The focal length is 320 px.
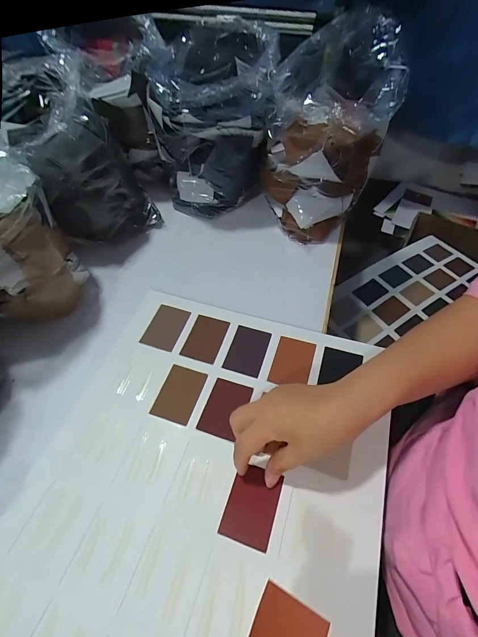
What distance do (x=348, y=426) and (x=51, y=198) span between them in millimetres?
506

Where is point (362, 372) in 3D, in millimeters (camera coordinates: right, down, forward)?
(125, 55, 323)

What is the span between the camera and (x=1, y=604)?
0.903 feet

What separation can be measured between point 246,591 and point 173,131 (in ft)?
1.89

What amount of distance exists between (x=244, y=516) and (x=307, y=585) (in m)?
0.07

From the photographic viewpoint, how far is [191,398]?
15.17 inches

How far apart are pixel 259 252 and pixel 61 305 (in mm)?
328

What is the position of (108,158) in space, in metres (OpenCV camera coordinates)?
(-0.193, -0.237, 0.474)

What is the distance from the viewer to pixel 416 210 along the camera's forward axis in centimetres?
144.9

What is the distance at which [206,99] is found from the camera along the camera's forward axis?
0.46 meters

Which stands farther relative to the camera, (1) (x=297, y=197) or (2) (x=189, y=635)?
(1) (x=297, y=197)

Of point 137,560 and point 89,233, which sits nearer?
point 137,560

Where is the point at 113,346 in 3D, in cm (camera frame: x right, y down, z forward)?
(-16.9, 3.7, 43.1)

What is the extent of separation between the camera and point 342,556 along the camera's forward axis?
28.9cm

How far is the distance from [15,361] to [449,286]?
842 mm

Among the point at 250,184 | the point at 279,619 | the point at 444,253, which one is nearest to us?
the point at 279,619

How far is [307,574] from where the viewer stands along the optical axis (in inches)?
11.07

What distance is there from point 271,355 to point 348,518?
0.19 m

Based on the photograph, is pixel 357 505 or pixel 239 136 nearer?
pixel 357 505

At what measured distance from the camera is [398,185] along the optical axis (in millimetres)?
1568

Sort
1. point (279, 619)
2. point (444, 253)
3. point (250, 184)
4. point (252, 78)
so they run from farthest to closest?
point (444, 253) → point (250, 184) → point (252, 78) → point (279, 619)

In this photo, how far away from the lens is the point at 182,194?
23.05 inches

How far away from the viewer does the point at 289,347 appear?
42.2 centimetres
